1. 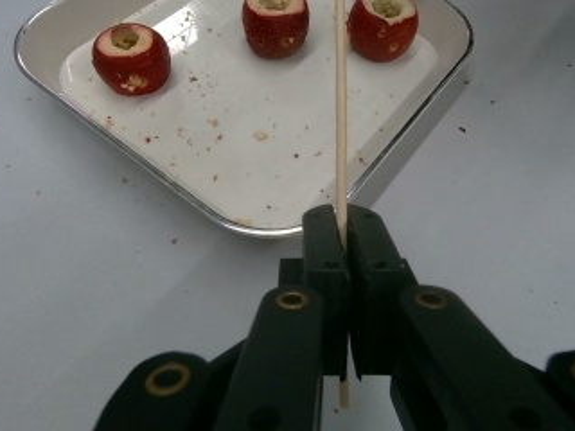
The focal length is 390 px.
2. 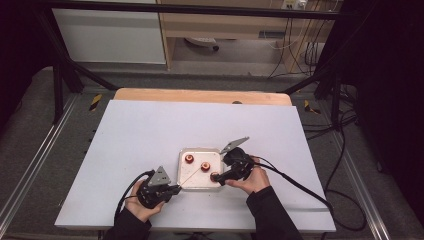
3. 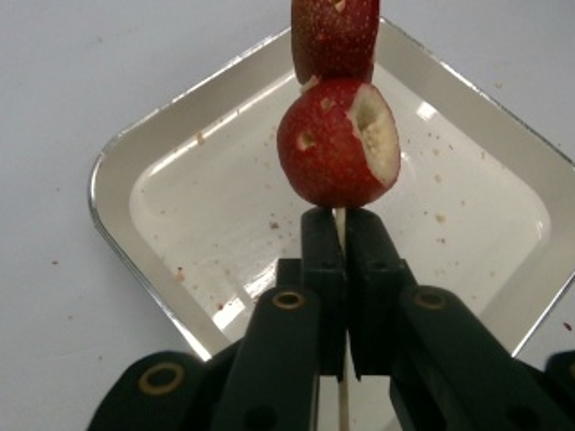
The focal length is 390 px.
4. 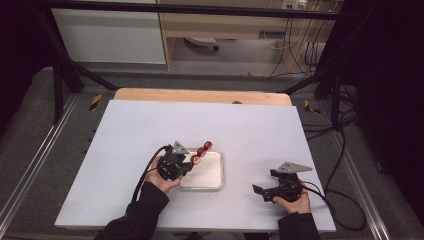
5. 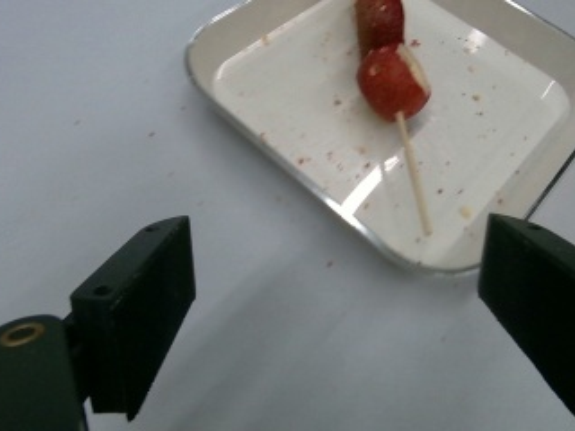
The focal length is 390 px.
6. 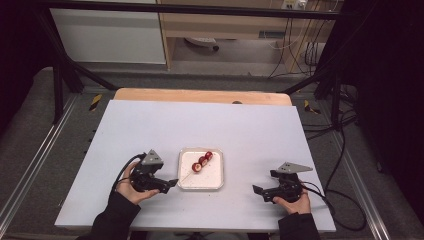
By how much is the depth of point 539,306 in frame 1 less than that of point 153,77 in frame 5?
0.050 m

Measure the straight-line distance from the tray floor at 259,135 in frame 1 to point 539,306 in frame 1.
0.118 m

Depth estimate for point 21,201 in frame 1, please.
0.141 m

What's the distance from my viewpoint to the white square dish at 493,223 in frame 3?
0.156 m

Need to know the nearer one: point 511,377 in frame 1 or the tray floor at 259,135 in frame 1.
point 511,377 in frame 1

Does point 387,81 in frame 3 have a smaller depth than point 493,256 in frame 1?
no

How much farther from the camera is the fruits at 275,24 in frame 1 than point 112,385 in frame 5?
0.095 m

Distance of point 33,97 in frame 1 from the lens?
0.164 m

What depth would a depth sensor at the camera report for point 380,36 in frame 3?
0.180 m

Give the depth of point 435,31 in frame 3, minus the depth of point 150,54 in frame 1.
0.052 m

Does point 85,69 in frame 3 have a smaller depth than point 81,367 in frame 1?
no

